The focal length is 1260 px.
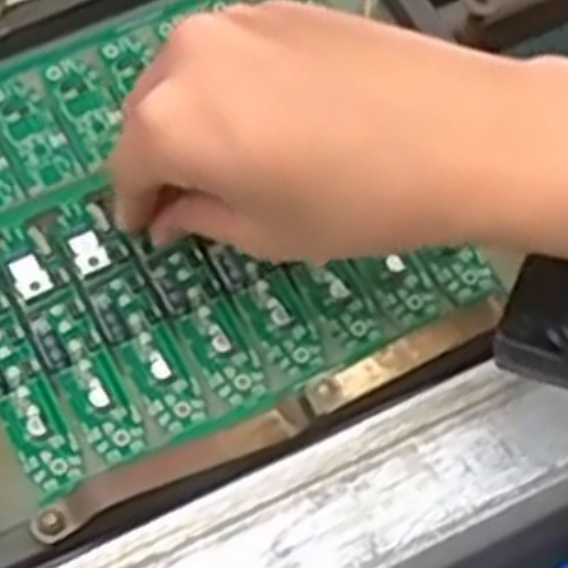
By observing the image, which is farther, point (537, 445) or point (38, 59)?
point (38, 59)

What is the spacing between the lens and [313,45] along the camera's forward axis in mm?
318

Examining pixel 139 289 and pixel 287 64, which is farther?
pixel 139 289

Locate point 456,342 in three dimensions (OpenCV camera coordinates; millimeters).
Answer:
(51, 17, 372)

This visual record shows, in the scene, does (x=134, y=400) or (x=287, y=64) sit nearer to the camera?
(x=287, y=64)

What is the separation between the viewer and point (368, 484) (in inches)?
14.13

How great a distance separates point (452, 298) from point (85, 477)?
129 mm

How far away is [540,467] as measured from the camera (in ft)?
1.190

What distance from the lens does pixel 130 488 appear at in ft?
1.140

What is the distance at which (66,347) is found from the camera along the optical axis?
389mm

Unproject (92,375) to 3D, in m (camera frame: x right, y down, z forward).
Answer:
(-0.058, 0.028, 0.385)

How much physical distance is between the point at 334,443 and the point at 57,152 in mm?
137

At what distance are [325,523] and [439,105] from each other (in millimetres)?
122

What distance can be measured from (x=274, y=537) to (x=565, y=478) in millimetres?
86

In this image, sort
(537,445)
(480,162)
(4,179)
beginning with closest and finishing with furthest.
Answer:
1. (480,162)
2. (537,445)
3. (4,179)

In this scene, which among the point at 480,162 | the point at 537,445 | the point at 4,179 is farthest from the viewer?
the point at 4,179

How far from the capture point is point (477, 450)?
1.196 ft

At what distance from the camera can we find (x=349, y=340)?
394mm

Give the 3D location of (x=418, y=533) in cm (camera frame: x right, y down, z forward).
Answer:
(3.8, 7.1, 35.3)

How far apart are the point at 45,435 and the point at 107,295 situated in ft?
0.165

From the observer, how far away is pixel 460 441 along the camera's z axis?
0.366 m

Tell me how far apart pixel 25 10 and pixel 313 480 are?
7.47 inches

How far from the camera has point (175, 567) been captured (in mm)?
348
